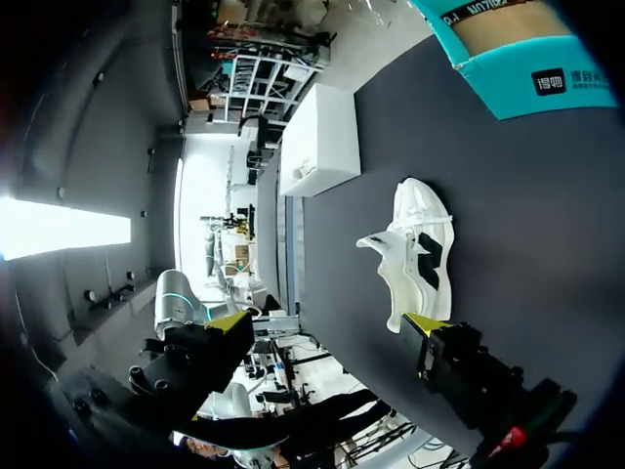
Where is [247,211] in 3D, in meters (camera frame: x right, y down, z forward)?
(-1.563, -0.571, 3.794)

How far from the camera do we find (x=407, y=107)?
1.253ft

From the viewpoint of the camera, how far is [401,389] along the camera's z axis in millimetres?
414

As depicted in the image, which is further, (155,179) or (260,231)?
(155,179)

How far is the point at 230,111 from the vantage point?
3.943 meters

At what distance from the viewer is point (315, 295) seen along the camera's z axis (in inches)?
35.71

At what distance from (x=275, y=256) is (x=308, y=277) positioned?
71.4 centimetres

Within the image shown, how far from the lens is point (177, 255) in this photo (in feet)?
12.613

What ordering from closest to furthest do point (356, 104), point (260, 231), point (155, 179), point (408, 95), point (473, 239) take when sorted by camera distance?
1. point (473, 239)
2. point (408, 95)
3. point (356, 104)
4. point (260, 231)
5. point (155, 179)

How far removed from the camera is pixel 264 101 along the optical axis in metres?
3.629

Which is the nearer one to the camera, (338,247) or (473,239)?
(473,239)

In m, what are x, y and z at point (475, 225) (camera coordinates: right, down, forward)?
(0.251, -0.026, 0.281)

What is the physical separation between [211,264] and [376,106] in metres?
1.556

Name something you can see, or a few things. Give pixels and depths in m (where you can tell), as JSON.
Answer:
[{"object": "shoebox", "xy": [508, 68]}, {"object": "shoe", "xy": [415, 249], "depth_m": 0.310}]

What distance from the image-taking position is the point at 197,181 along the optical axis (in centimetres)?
397.0

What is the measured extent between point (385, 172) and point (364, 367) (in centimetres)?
59.3

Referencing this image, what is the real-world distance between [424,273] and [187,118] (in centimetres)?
580.4

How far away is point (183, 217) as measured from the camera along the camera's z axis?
390.3cm
